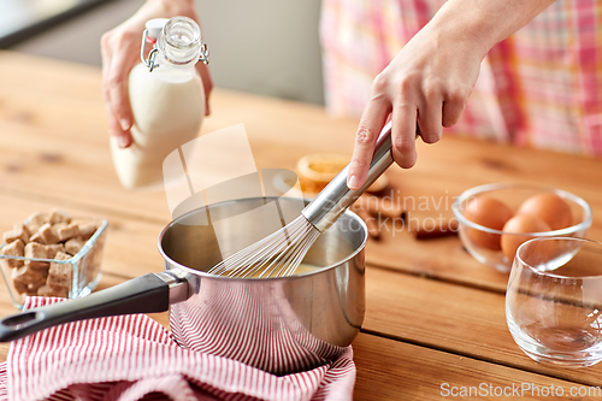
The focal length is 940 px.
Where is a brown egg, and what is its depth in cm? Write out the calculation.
Pixel: (488, 219)
Edges: (485, 195), (488, 248)
Apparent span = sqrt((488 - 485)^2 + (248 - 195)^2) = 53 px
Physical span: about 4.8 cm
Depth = focal length * physical span / apparent span = 940 * 4.8 / 53 = 85.1 cm
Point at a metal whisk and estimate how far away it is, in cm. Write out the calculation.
Pixel: (305, 224)
Edges: (237, 277), (391, 154)
Apparent span = sqrt((391 - 237)^2 + (277 - 154)^2) = 197 px
Physical span: about 15.4 cm
Depth = focal length * physical span / apparent span = 940 * 15.4 / 197 = 73.5 cm
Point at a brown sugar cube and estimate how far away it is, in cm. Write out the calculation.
Pixel: (60, 272)
Edges: (58, 285), (62, 252)
Apparent span = sqrt((62 - 58)^2 + (285 - 252)^2) = 33 px
Physical span: about 2.8 cm
Depth = focal length * physical span / apparent span = 940 * 2.8 / 33 = 79.8 cm
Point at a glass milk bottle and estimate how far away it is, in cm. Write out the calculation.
Pixel: (163, 101)
Edges: (139, 188), (184, 17)
Apparent span = sqrt((184 - 139)^2 + (188 - 17)^2) = 177 px
Physical span: about 14.9 cm
Depth = focal length * physical span / apparent span = 940 * 14.9 / 177 = 79.1 cm
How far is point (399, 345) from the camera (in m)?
0.738
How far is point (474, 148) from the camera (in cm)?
111.2
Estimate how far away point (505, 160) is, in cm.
107.6
